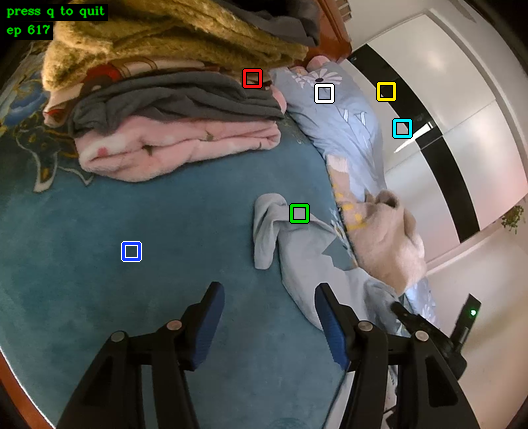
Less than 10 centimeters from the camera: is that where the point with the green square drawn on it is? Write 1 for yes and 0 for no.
0
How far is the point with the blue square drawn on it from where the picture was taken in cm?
12.1 centimeters.
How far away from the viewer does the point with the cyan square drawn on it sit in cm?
131.5 centimeters.
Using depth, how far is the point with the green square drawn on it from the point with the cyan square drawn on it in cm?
180.7 centimeters.
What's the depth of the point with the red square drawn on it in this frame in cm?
18.9 centimeters.
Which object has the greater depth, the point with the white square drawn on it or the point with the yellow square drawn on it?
The point with the yellow square drawn on it.
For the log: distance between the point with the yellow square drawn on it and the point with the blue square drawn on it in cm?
202.6 centimeters.
